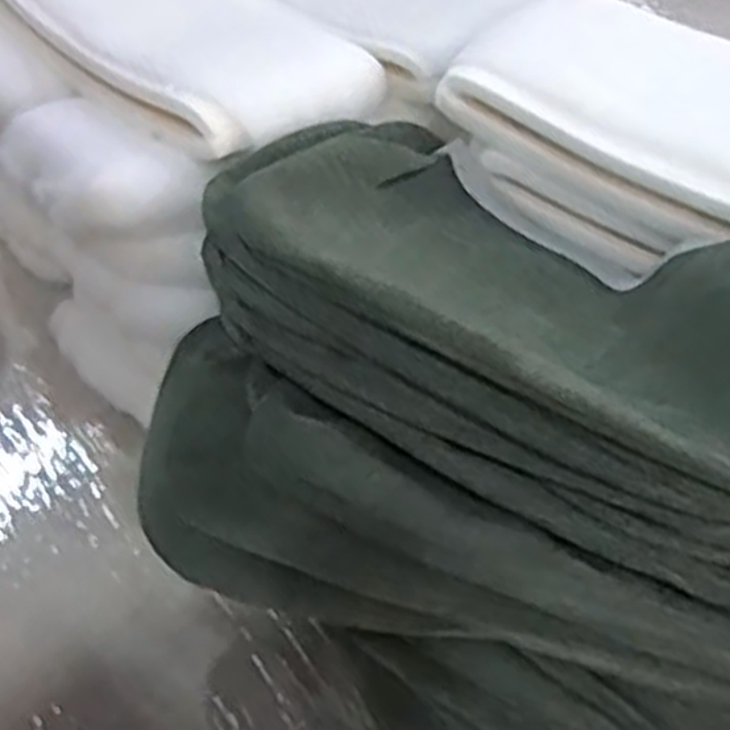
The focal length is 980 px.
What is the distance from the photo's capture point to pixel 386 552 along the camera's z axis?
1.910 feet

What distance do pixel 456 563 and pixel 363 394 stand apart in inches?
4.58

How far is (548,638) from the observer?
56.7 centimetres

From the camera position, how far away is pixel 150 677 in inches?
29.95

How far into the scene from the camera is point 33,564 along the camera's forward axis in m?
0.819

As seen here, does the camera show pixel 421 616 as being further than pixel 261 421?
No

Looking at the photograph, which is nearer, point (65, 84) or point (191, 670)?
point (191, 670)

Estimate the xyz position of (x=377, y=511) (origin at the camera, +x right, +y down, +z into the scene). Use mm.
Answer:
(5, 81, 582)

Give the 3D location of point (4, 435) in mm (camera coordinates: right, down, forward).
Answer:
(-335, 65, 902)

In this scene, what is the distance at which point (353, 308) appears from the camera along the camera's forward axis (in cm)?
60.8

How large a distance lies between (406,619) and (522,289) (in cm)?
24.8

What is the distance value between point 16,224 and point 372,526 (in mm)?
653

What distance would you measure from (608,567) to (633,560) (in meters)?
0.013

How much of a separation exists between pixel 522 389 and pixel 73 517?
470 mm

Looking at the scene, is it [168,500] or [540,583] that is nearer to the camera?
[540,583]

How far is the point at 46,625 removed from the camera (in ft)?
2.586

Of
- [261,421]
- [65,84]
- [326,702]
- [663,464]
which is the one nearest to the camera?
[663,464]

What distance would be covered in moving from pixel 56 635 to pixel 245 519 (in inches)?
9.87

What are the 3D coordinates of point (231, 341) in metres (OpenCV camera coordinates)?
(-0.102, -0.018, 0.743)

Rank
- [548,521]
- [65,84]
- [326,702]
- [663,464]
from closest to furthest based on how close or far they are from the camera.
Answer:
[663,464], [548,521], [326,702], [65,84]

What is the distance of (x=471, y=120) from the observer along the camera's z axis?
0.813 meters

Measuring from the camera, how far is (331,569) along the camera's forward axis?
60.4cm

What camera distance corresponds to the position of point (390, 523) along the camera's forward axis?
22.73 inches
